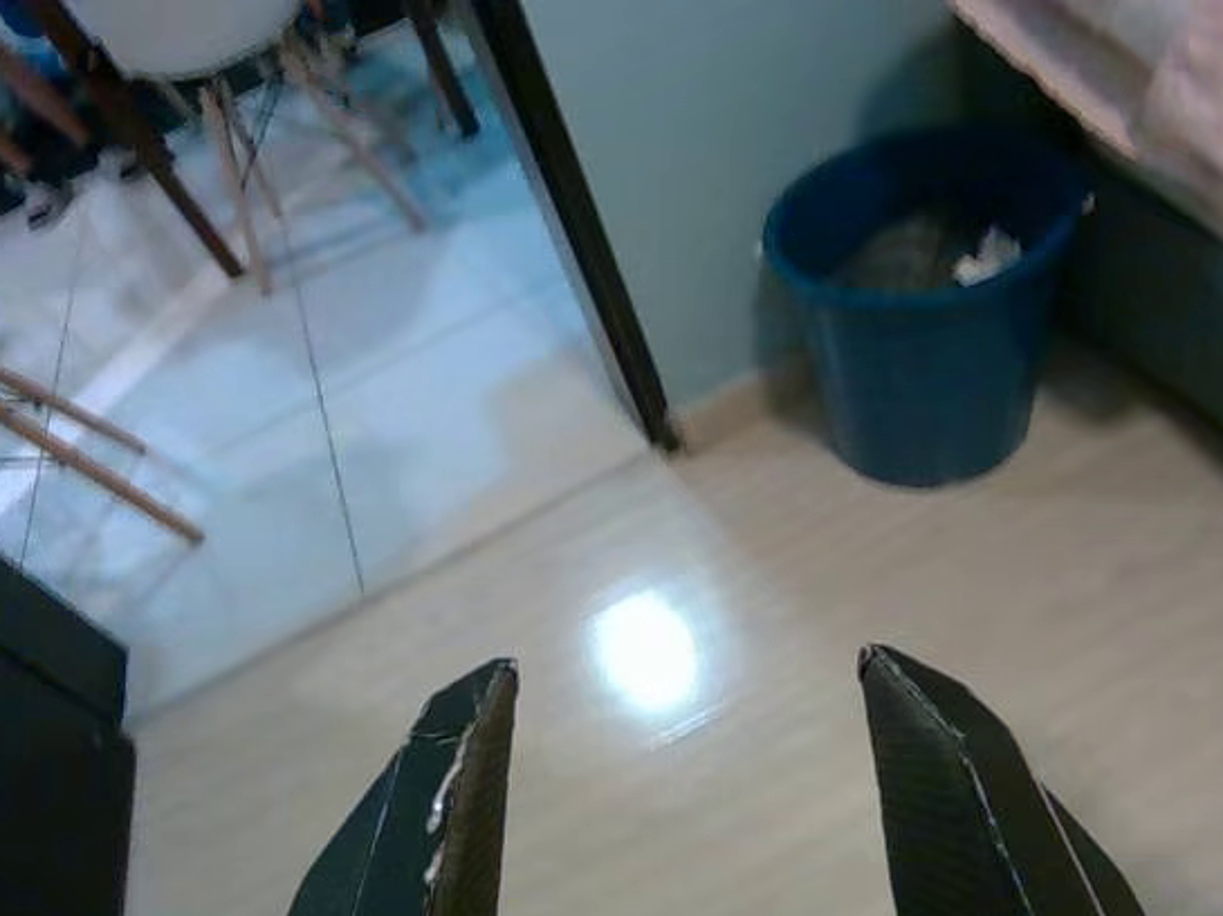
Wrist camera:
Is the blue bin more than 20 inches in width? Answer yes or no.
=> No.
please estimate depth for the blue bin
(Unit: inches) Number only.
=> 34.1
